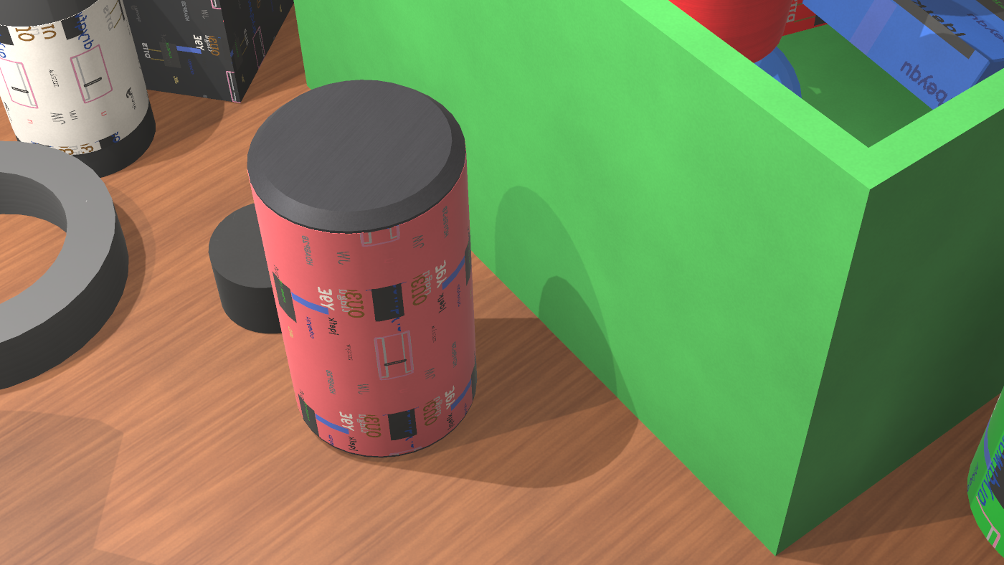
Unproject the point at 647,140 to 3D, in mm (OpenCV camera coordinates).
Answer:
(42, -41, 402)

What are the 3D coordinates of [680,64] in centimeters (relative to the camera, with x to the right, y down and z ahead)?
(4.8, -5.8, 37.0)

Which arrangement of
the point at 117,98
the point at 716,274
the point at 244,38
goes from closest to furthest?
1. the point at 716,274
2. the point at 117,98
3. the point at 244,38

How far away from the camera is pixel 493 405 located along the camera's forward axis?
49.9 cm

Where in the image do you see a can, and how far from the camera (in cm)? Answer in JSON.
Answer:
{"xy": [370, 262], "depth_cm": 40.5}

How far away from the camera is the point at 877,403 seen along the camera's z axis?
425mm

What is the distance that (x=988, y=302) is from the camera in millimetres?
431

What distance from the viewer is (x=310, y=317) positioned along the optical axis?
430 mm

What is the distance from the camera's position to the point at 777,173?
35.7 centimetres

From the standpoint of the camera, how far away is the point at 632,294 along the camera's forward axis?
45.3 cm

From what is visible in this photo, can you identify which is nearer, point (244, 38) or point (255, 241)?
point (255, 241)

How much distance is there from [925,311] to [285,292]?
193mm

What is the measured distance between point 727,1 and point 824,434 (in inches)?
5.42

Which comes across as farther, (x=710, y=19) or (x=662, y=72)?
(x=710, y=19)

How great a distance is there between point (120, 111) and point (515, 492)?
0.234 meters

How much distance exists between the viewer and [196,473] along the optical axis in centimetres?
48.1

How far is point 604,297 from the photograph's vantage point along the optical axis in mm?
472

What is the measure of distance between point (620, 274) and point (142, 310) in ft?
0.638
